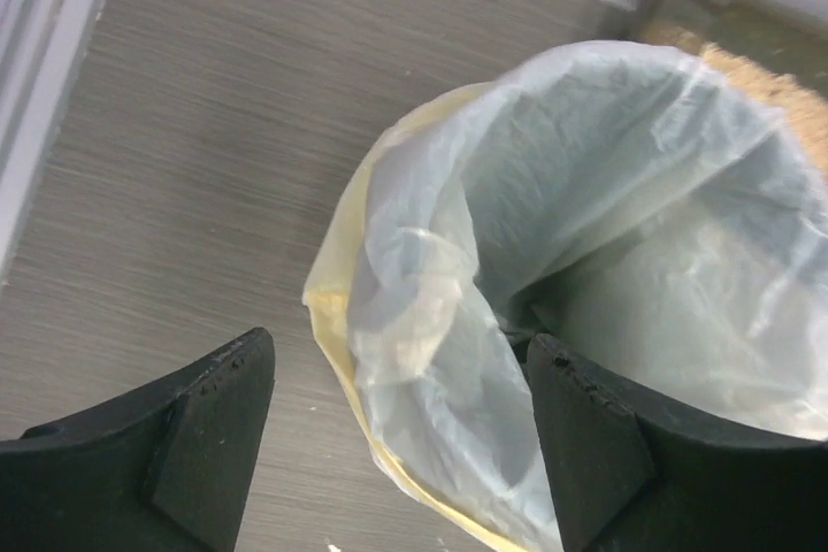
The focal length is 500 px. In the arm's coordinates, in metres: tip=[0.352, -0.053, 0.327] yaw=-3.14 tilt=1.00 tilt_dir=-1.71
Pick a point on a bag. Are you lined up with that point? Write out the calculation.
Bag: at (589, 204)
Spot straight below the gripper: (371, 337)
Gap right in the image ≈ 0.149 m
Gap up in the image ≈ 0.083 m
Image right, in the arm's axes = (cos(yaw), sin(yaw)) = (cos(-3.14), sin(-3.14)) = (-1.000, -0.002)
Image up, in the arm's axes = (-sin(yaw), cos(yaw)) = (0.002, -1.000)
Move = gap right × image right + gap up × image up = 0.149 × (-1.000, -0.002) + 0.083 × (0.002, -1.000) = (-0.149, -0.083) m
New position = tip + move = (0.352, -0.053) + (-0.149, -0.083) = (0.203, -0.136) m
Distance to move = √((-0.149)² + (-0.083)²) = 0.171 m
Lined up (within 0.02 m)? 0.171 ≥ 0.02, so no
